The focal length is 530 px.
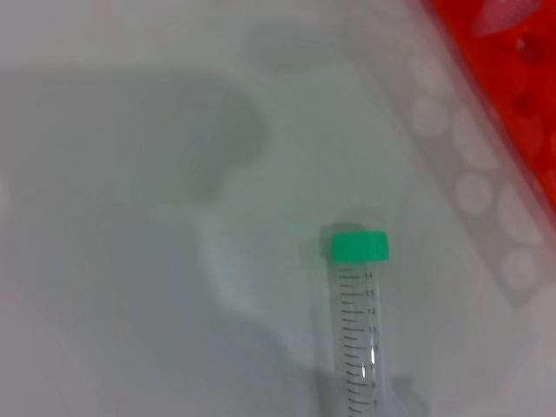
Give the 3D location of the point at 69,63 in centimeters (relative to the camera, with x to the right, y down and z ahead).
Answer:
(-6.9, -5.0, 18.3)

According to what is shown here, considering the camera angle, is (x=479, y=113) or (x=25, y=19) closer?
(x=25, y=19)

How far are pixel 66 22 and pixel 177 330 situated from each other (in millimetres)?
113

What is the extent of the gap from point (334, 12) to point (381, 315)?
121mm

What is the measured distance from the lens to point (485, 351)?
0.699 ft

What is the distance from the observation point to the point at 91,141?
7.20 inches

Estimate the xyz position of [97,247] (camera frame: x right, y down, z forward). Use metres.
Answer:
(-0.059, 0.012, 0.180)

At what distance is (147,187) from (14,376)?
73 mm

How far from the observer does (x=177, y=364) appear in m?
0.181

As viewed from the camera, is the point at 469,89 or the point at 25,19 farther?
the point at 469,89

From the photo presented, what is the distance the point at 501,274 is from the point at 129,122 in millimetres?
158

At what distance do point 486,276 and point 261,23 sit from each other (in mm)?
135

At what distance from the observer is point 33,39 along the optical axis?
18.0cm

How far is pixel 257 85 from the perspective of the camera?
202 millimetres

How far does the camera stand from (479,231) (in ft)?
0.713

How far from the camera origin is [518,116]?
0.704 feet

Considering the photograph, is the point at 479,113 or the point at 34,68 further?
the point at 479,113

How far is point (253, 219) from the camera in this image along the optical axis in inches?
7.73

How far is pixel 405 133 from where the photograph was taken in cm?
21.4

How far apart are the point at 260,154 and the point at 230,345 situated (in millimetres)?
71

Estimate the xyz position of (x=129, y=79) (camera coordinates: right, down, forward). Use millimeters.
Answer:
(-51, -47, 190)
